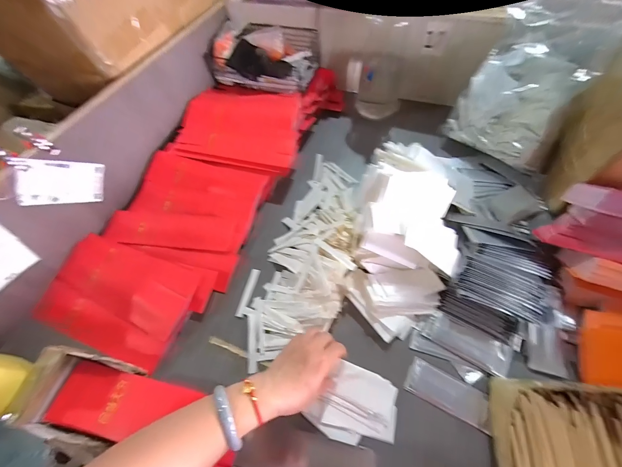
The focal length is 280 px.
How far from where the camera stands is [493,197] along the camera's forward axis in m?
0.556

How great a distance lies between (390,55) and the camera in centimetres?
64.6

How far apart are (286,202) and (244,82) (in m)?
0.385

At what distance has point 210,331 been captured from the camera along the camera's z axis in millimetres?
476

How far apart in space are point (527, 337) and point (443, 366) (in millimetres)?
142

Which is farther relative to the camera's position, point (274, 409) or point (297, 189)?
point (297, 189)

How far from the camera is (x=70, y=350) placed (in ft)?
1.397

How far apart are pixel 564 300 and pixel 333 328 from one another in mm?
377

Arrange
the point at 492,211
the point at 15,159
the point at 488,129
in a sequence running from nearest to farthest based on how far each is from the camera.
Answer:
the point at 15,159
the point at 492,211
the point at 488,129

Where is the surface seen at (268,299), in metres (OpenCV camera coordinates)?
(-0.075, 0.116, 0.490)

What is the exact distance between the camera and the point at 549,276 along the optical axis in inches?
17.28

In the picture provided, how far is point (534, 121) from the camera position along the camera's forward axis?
553mm

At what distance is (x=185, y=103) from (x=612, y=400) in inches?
37.56

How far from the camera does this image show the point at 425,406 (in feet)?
1.323

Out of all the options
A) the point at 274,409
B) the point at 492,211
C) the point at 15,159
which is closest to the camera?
the point at 274,409

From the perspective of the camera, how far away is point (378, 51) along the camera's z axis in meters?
0.646

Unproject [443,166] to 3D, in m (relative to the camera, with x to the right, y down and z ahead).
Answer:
(0.265, -0.133, 0.554)

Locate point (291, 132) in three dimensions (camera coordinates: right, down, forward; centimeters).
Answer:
(-4.6, -23.1, 63.7)

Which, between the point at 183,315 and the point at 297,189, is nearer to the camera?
the point at 183,315

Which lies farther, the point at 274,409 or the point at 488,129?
the point at 488,129

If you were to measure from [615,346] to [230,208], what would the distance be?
2.098 feet

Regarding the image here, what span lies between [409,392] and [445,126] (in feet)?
1.893

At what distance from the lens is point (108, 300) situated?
0.477 meters
